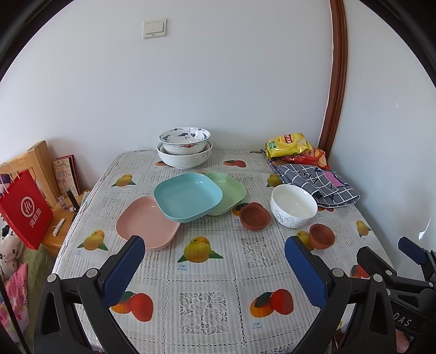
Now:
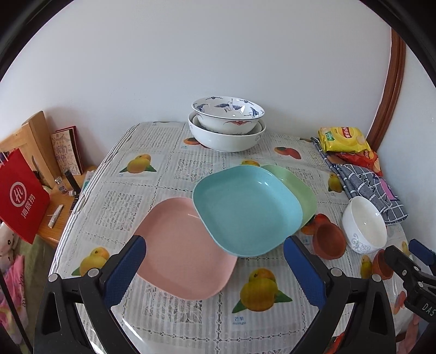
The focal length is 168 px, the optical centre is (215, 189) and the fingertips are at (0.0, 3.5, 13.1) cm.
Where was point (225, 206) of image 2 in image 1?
[174, 198]
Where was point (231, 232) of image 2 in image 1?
[176, 212]
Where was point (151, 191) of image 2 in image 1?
[132, 196]
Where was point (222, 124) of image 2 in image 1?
[178, 148]
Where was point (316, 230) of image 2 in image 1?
[242, 210]
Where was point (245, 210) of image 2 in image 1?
[186, 199]
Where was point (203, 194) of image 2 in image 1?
[160, 192]
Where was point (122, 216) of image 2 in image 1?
[113, 211]
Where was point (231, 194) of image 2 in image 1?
[179, 191]
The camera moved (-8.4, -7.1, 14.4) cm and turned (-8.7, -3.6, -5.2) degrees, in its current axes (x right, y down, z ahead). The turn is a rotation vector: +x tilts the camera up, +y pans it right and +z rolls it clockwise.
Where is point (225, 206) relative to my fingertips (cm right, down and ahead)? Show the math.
Same point in image 1: (174, 198)
Lens distortion: small
With the camera's turn undone = (174, 198) rotated by (8.7, 3.6, 5.2) degrees = (185, 169)
Parallax in x = 185 − 225 = -40 px
Pixels from centre = 185 − 215 = -30 px
Depth = (focal length × move right − pixels from centre × move ahead) / parallax = (168 × (-8.4) − (-30) × 14.4) / (-40) = (-1411.2 − (-432)) / (-40) = -979.2 / (-40) = 24.5 cm
Right of the camera = (x − centre x) × depth / focal length = (225 − 215) × 24.5 / 168 = 1.5 cm
Down from the camera = (y − centre y) × depth / focal length = (206 − 189) × 24.5 / 168 = 2.5 cm
Offset = (right, down, depth) − fingertips = (1.5, 2.5, 24.5) − (0.0, 3.5, 13.1) = (1.5, -1.0, 11.4) cm
Would closing now pinch that exact spot? no
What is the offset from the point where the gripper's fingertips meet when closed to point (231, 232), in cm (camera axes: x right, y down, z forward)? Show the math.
Same point in image 1: (176, 212)
Lens distortion: small
With the camera's turn undone = (176, 212) rotated by (8.7, 3.6, 5.2) degrees = (187, 183)
Parallax in y = 183 − 232 = -49 px
Pixels from centre = 183 − 189 = -6 px
Depth = (focal length × move down − pixels from centre × move ahead) / parallax = (168 × (-7.1) − (-6) × 14.4) / (-49) = (-1192.8 − (-86.4)) / (-49) = -1106.4 / (-49) = 22.6 cm
Right of the camera ≈ 2.3 cm
Down from the camera ≈ 6.0 cm
Offset = (right, down, depth) − fingertips = (2.3, 6.0, 22.6) − (0.0, 3.5, 13.1) = (2.3, 2.5, 9.5) cm
Would closing now pinch that exact spot? no
